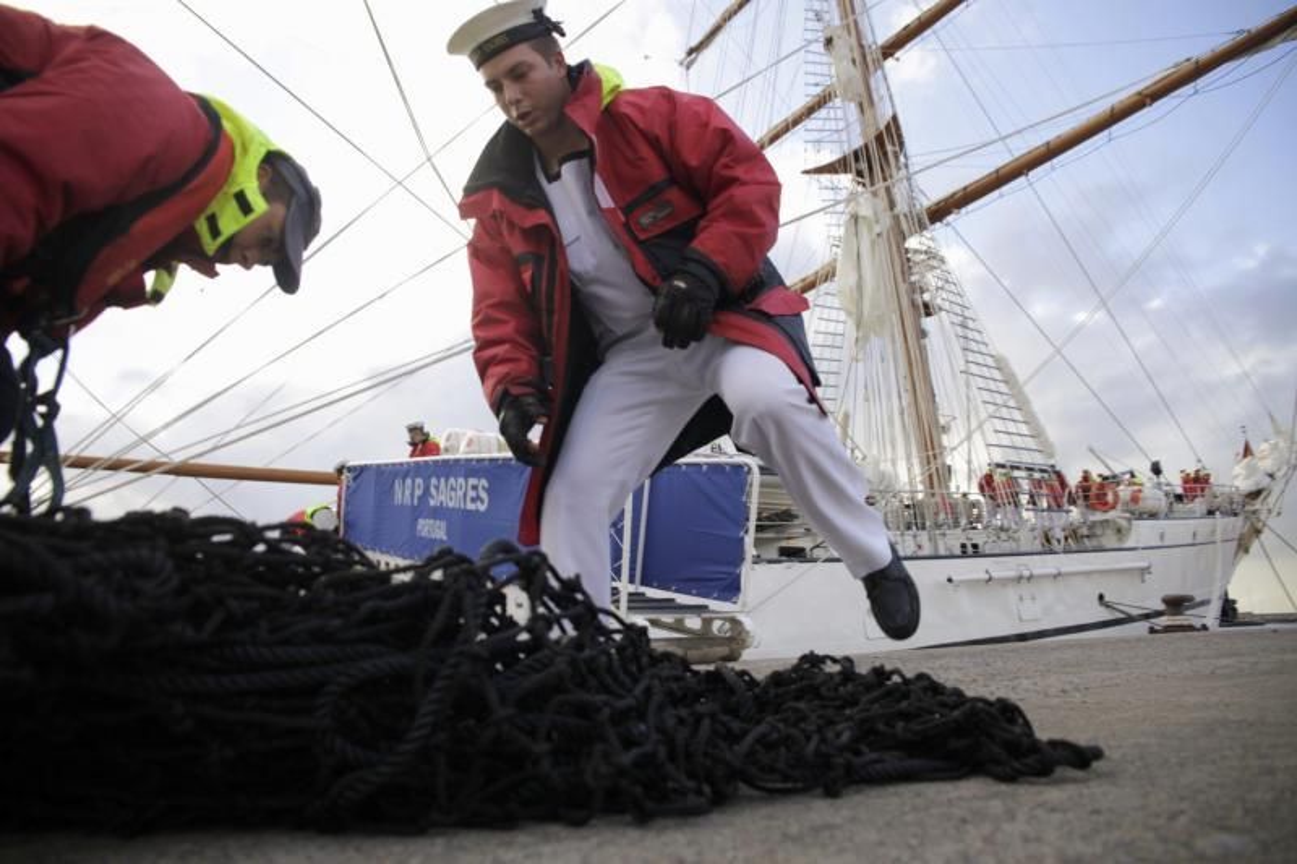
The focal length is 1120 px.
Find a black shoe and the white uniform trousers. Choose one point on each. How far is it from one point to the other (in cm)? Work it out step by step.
Black shoe: at (894, 598), depth ≈ 282.4 cm
White uniform trousers: at (654, 422), depth ≈ 295.2 cm
Offset in the image plane ≈ 75.1 cm
Depth offset = 295.2 - 282.4 = 12.8 cm
Total distance = √(offset in the image plane² + depth offset²) = √(75.1² + 12.8²) = 76.2 cm
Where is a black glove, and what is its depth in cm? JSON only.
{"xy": [684, 308], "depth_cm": 260.7}
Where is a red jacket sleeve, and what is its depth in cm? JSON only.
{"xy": [717, 179], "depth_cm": 278.6}
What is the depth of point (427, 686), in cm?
165.2
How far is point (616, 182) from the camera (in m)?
2.795
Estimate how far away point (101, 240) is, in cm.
206.1
